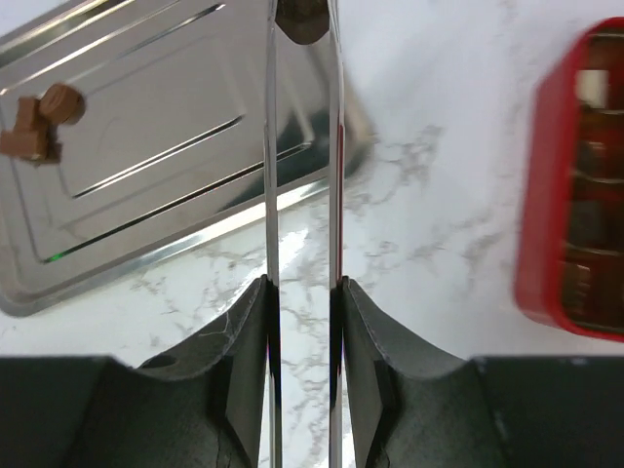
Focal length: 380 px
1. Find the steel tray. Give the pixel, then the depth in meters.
column 176, row 97, 0.327 m
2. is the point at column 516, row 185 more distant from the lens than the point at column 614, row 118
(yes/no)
Yes.
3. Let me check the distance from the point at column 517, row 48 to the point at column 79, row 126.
Approx. 0.370 m.
